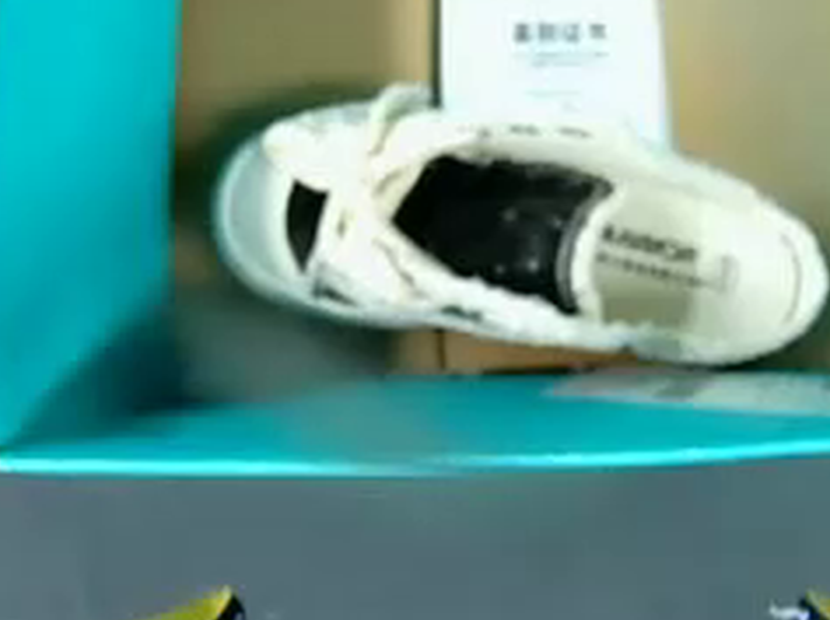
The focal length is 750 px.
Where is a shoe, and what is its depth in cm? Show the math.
Location: (390, 211)
Edge pixels: (509, 338), (536, 119)
Size in pixels = √((536 - 509)² + (338 - 119)²) = 221 px
Actual size ≈ 8.0 cm
Depth = focal length × actual size / size in pixels = 750 × 8.0 / 221 = 27.1 cm
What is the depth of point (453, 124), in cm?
26.0
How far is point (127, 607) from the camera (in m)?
0.348
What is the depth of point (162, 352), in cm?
32.9
